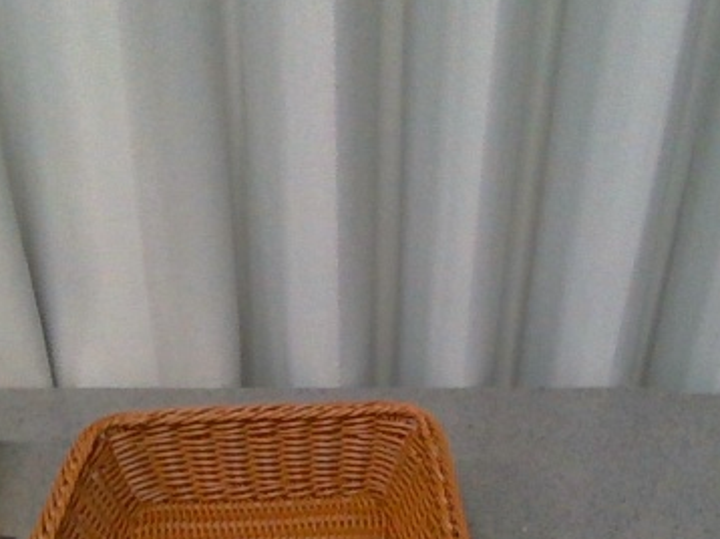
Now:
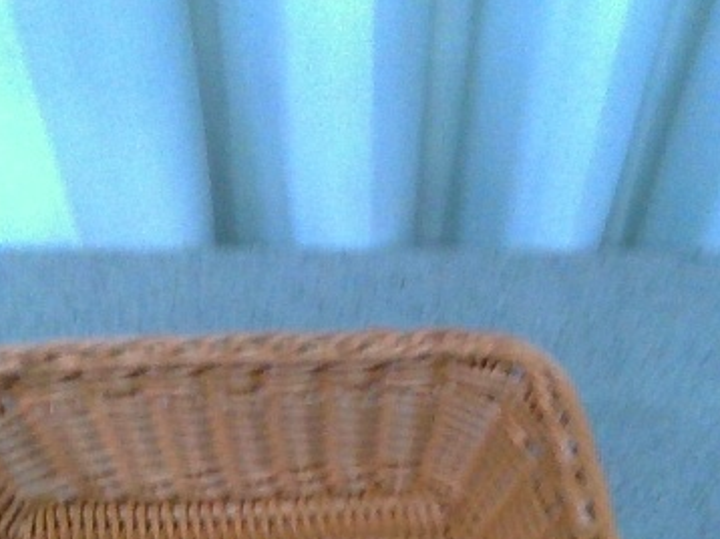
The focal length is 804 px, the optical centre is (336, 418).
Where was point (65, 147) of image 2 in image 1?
[160, 322]
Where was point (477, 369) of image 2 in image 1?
[392, 421]
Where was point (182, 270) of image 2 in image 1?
[224, 398]
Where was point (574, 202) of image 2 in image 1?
[463, 355]
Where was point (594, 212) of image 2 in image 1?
[477, 362]
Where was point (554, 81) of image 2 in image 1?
[444, 286]
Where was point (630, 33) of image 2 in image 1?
[482, 261]
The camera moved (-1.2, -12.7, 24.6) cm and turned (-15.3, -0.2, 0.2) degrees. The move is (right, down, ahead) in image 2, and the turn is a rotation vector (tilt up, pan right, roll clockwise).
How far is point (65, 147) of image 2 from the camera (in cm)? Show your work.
Match in image 1: (160, 322)
Lens distortion: small
Without the rotation = (160, 322) rotated by (15.3, 0.2, -0.2) degrees = (150, 92)
Shift in x = 150 − 65 = 85 px
Pixels from centre = 150 − 336 = -186 px
Depth = (focal length × move right − pixels from centre × move ahead) / shift = (804 × (-1.2) − (-186) × 24.6) / 85 = (-964.8 − (-4575.6)) / 85 = 3610.8 / 85 = 42.5 cm
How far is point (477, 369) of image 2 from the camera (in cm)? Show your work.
Match in image 1: (392, 421)
Lens distortion: small
Without the rotation = (392, 421) rotated by (15.3, 0.2, -0.2) degrees = (397, 201)
Shift in y = 201 − 369 = -168 px
Pixels from centre = 201 − 418 = -217 px
Depth = (focal length × move down − pixels from centre × move ahead) / shift = (804 × (-12.7) − (-217) × 24.6) / (-168) = (-10210.8 − (-5338.2)) / (-168) = -4872.6 / (-168) = 29.0 cm
